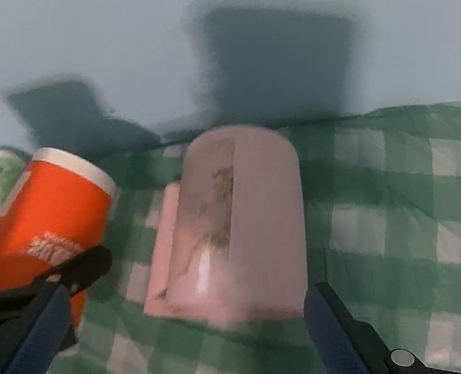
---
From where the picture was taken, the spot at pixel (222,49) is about 0.19 m away.
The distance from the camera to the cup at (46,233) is 0.15 m.
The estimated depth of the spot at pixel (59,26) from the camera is 0.17 m.
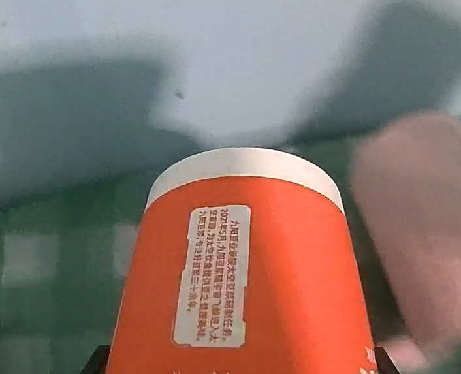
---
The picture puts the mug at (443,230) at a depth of 0.14 m.
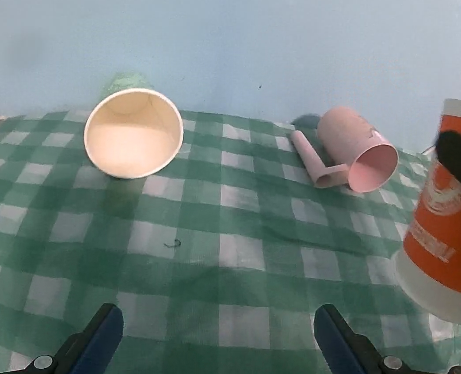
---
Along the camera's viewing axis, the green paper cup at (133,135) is 0.26 m out.
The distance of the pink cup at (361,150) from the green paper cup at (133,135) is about 0.23 m.
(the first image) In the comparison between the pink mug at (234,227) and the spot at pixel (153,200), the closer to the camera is the pink mug at (234,227).
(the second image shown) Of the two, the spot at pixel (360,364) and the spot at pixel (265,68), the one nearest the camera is the spot at pixel (360,364).
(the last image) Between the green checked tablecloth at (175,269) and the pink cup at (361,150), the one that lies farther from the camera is the pink cup.
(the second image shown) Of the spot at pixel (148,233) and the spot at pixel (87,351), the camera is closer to the spot at pixel (148,233).
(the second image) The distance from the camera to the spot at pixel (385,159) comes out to 0.17 m.
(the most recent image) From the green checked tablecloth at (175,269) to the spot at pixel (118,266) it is 0.04 m.
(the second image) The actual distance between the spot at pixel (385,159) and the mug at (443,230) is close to 0.04 m.
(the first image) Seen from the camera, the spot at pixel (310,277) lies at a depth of 0.20 m.
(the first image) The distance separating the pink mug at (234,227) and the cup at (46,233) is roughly 0.09 m.
